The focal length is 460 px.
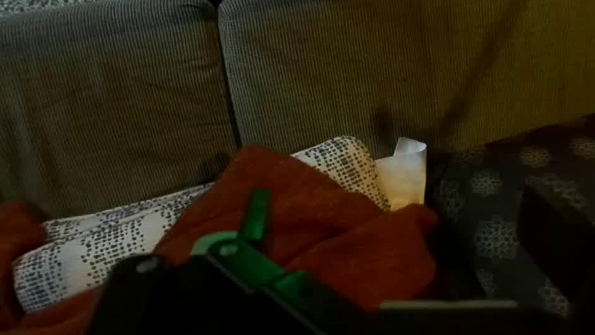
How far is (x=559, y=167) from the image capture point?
0.81 metres

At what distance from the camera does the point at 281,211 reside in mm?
646

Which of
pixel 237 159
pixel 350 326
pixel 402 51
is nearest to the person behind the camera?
pixel 350 326

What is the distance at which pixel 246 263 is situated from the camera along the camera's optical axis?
0.11 metres

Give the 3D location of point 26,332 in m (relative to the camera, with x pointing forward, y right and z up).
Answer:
(0.645, -0.366, -0.223)

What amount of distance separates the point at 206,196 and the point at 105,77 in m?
0.27

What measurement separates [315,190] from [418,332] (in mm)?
576

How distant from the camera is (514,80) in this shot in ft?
2.82

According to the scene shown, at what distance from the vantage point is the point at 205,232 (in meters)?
0.63

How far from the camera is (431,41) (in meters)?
0.81

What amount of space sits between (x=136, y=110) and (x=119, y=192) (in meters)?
0.15

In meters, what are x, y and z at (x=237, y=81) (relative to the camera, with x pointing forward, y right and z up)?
(0.785, -0.102, 0.147)

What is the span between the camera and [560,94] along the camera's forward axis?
2.901 feet

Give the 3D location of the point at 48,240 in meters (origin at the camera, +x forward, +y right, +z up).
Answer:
(0.738, -0.388, -0.113)

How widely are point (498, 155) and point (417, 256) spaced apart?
0.31 meters

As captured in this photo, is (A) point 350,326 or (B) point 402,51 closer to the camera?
(A) point 350,326

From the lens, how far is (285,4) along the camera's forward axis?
75.1 centimetres

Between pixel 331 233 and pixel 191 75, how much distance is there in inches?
14.02

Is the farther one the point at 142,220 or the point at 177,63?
the point at 177,63

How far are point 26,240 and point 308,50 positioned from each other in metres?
0.53

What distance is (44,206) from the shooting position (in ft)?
2.62

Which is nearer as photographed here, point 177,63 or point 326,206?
point 326,206

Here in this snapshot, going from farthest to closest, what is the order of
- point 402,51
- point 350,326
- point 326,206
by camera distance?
point 402,51
point 326,206
point 350,326
